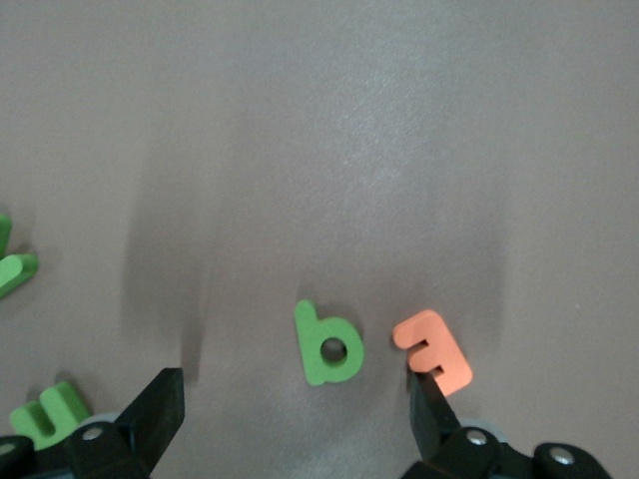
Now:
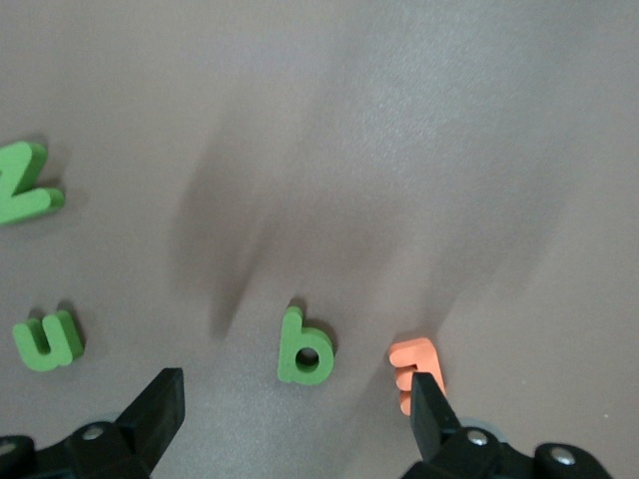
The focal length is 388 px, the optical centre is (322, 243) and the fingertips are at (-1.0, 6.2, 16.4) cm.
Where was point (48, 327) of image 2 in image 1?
[47, 403]
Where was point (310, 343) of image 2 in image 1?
[331, 332]
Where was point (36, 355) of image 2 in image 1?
[41, 440]
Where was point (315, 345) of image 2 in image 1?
[337, 333]
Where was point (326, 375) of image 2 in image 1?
[359, 363]
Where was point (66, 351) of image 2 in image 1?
[71, 423]
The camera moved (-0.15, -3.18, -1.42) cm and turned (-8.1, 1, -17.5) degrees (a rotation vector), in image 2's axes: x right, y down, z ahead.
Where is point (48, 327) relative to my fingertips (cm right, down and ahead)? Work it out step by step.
Match in image 1: (47, 403)
Lens distortion: small
Without the rotation = (47, 403) rotated by (8.1, -1, 17.5) degrees = (19, 257)
Parallax in y = 257 - 327 = -70 px
Pixels from centre = 257 - 243 = 14 px
Depth = (focal length * move down - pixels from centre * move ahead) / parallax = (388 * (-3.18) - 14 * (-1.42)) / (-70) = (-1233.84 - (-19.88)) / (-70) = -1213.96 / (-70) = 17.3 cm
Right of the camera ~ -12.4 cm
Down from the camera ~ 3.8 cm
Offset = (right, down, depth) - fingertips = (-12.4, 3.8, 17.3) - (-1.0, 6.2, 16.4) = (-11.4, -2.4, 0.9) cm
Between the fingers? no
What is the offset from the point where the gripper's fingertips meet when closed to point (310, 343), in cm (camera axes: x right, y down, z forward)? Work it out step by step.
Match in image 1: (331, 332)
Lens distortion: small
Without the rotation = (331, 332) rotated by (8.1, -1, 17.5) degrees = (306, 274)
Parallax in y = 274 - 343 = -69 px
Pixels from centre = 274 - 243 = 31 px
Depth = (focal length * move down - pixels from centre * move ahead) / parallax = (388 * (-3.18) - 31 * (-1.42)) / (-69) = (-1233.84 - (-44.02)) / (-69) = -1189.82 / (-69) = 17.2 cm
Right of the camera = (x - centre x) * depth / focal length = (310 - 322) * 17.2 / 388 = -0.5 cm
Down from the camera = (y - centre y) * depth / focal length = (343 - 243) * 17.2 / 388 = 4.4 cm
Offset = (right, down, depth) - fingertips = (-0.5, 4.4, 17.2) - (-1.0, 6.2, 16.4) = (0.5, -1.8, 0.8) cm
Between the fingers? maybe
